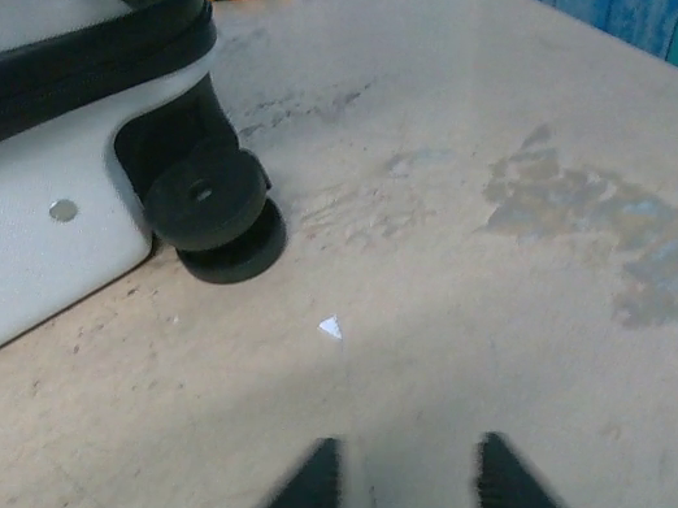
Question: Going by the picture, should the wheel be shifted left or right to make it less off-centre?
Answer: Right

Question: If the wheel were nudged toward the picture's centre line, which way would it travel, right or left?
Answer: Right

